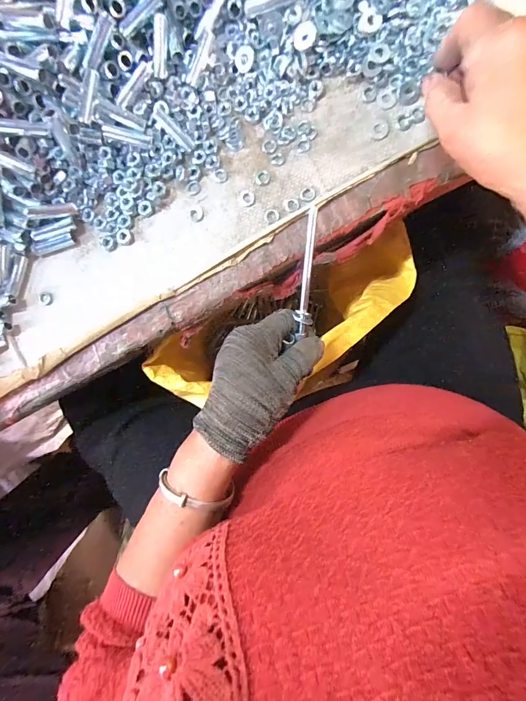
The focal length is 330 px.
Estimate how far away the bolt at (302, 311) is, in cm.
26.0
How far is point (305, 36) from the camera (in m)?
0.284
